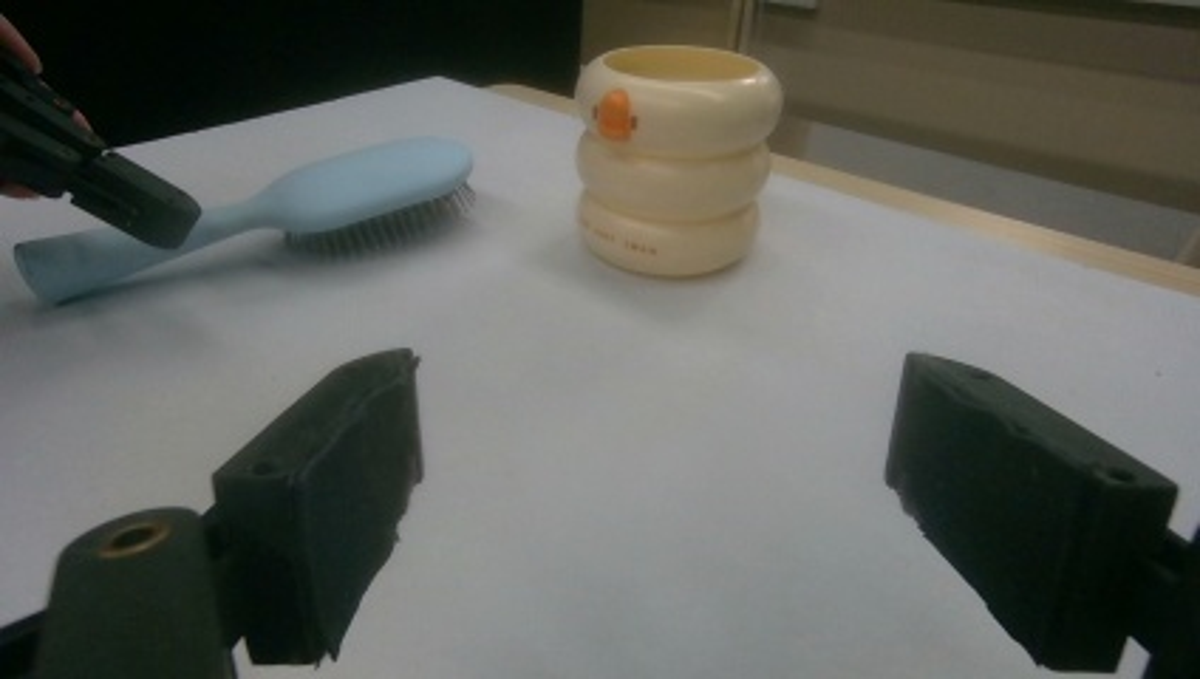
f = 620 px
Looking at the cup @ x=680, y=106, how wide is it in millimetres?
=> 97 millimeters
Do you think the brush @ x=352, y=205 or the cup @ x=680, y=106 is closer to the camera?
=> the cup
